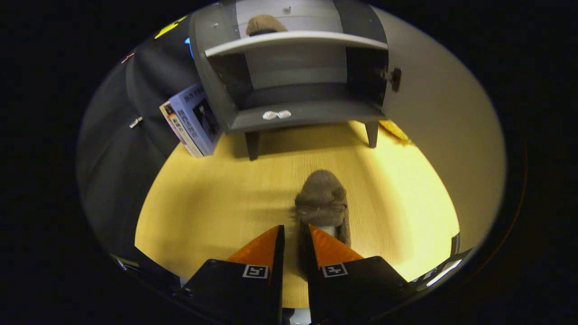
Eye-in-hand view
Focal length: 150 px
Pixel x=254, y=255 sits 8.8 cm from the camera.
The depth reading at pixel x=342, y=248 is 9.3 cm.
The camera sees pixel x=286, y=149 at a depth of 41.0 cm.
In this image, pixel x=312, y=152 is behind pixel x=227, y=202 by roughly 8.3 cm.
